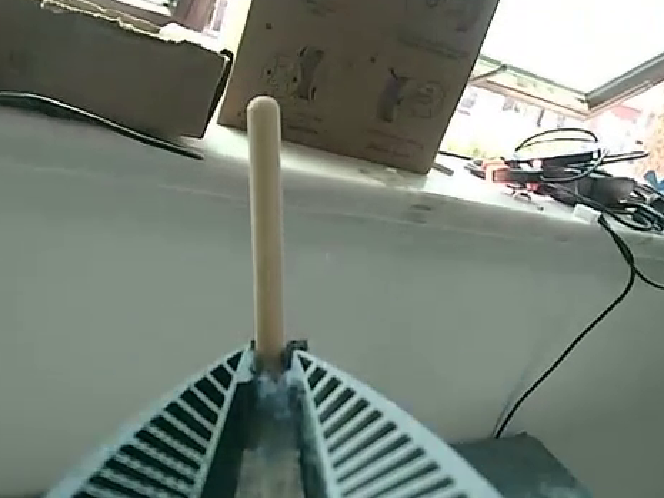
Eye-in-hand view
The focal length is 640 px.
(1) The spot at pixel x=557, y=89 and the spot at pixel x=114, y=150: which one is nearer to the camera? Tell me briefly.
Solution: Should be the spot at pixel x=114, y=150.
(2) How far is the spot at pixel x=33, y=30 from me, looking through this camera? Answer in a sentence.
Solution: Its depth is about 29.9 centimetres.
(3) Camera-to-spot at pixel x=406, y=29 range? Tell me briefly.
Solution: Roughly 47.0 centimetres from the viewpoint.
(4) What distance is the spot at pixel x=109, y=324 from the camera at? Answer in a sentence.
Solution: Its depth is about 40.9 centimetres.
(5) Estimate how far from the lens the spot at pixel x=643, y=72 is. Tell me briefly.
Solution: 125.3 centimetres, roughly.
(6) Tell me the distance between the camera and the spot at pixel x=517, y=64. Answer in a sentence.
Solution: The depth is 120.8 centimetres.
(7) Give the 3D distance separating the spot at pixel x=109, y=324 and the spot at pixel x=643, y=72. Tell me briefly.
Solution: 117.7 centimetres or so.
